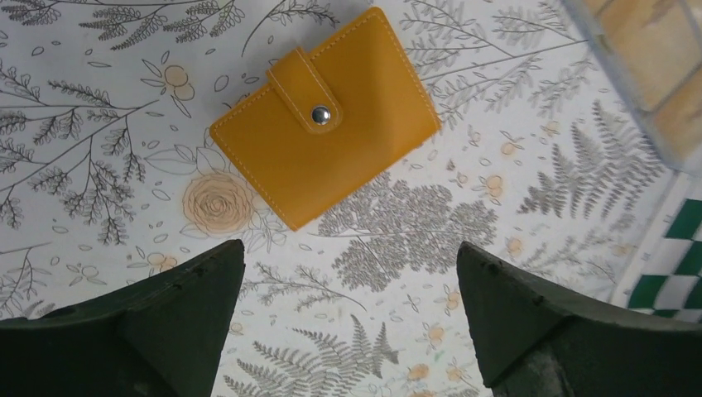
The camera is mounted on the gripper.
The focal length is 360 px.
- I want a half-size crop that excludes the part of the chequered board @ (666,291). Which half do I discard, right or left?
- right
- If the chequered board @ (666,291) is the target, which direction of camera turn would worsen the aim, right or left?
- left
